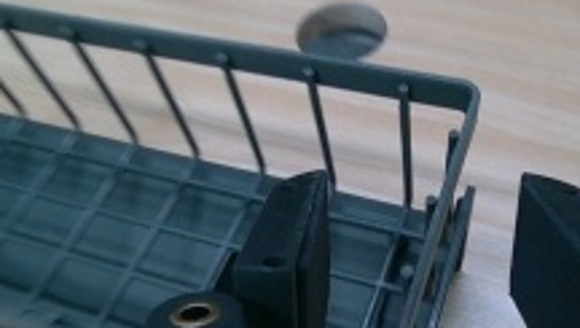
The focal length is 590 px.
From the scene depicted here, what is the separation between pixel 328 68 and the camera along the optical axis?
154mm

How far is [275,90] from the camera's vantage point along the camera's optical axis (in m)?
0.304

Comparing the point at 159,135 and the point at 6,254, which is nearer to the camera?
the point at 6,254

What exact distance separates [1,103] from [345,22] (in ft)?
0.617

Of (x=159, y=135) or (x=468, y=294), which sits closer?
(x=468, y=294)

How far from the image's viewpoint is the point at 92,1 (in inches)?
14.89

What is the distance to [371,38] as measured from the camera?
323 millimetres

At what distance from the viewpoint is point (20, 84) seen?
34.1 cm

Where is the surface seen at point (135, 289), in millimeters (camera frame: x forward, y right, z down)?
(210, -52, 44)

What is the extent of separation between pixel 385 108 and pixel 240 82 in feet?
0.258

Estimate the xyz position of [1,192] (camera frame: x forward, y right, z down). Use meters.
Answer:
(0.245, -0.111, 0.012)

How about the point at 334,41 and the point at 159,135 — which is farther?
the point at 334,41

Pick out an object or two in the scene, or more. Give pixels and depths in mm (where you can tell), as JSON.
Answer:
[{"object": "grommet", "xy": [345, 25], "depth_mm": 334}, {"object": "basket", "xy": [143, 41]}]

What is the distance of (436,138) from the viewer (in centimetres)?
26.6

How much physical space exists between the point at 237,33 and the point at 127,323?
0.600 ft

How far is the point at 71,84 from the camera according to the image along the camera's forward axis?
334mm

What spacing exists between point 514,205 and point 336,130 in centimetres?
9.0

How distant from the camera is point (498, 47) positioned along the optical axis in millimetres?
293
